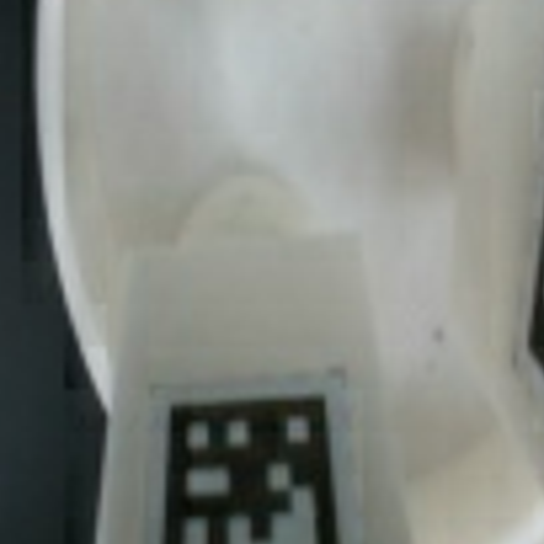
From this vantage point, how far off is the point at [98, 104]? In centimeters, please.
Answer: approximately 14.8 centimeters
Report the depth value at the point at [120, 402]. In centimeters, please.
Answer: approximately 9.0 centimeters
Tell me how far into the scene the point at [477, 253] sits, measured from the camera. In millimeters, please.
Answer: approximately 125 millimeters
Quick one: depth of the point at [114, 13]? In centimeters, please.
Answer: approximately 14.7 centimeters
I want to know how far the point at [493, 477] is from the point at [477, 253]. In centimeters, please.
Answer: approximately 3.2 centimeters
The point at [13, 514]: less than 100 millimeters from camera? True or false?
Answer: false
